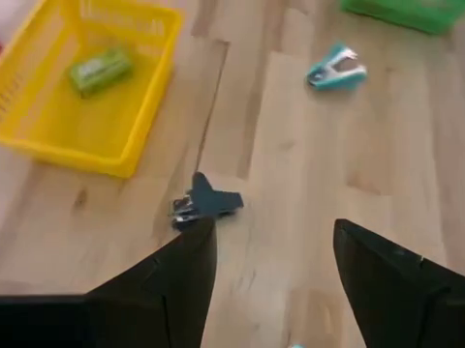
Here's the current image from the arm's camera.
If you counted objects on each side of the photo's vertical midline, which side's count, right or left, would leave out the small green staple box at x=97, y=72?
1: left
2: right
Answer:
2
Sorting the image centre and the teal staple remover by x ascending, which comes first, the centre or the object?
1: the centre
2: the object
Answer:
1
